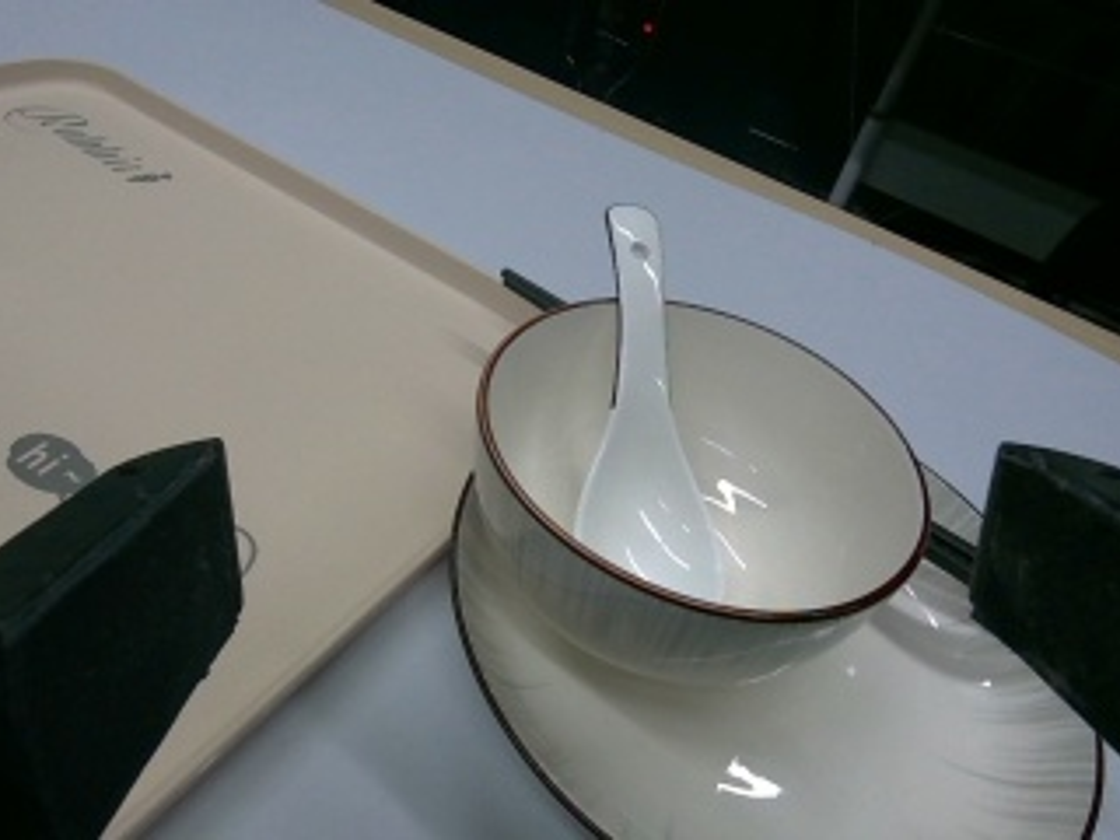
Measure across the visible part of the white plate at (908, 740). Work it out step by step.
Physical size ≈ 16.5 cm
Opposite edges: (469, 655), (1096, 749)
Apparent size = √((1096 - 469)² + (749 - 655)²) = 634 px
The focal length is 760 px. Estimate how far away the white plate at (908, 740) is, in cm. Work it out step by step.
Distance from the camera = focal length × physical size / apparent size = 760 × 16.5 / 634 = 19.8 cm
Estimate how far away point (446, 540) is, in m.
0.234
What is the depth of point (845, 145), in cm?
177.9
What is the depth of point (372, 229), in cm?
35.7
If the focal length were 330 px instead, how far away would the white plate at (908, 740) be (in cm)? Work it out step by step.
Distance from the camera = focal length × physical size / apparent size = 330 × 16.5 / 634 = 8.6 cm
